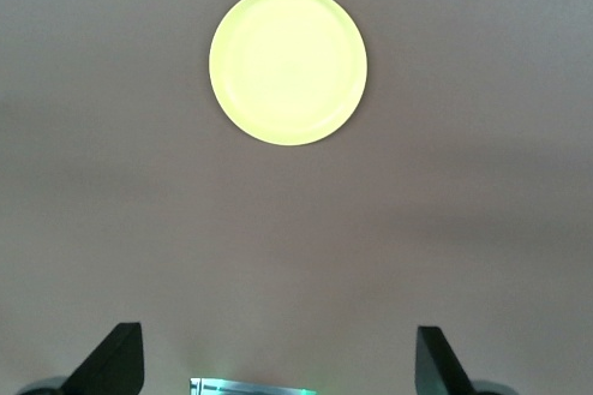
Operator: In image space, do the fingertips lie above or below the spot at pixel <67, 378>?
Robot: above
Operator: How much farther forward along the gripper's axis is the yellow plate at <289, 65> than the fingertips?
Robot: 41.6 cm
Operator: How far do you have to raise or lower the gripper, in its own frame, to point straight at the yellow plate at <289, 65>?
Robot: 13.7 cm up
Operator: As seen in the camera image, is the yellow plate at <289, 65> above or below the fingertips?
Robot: above
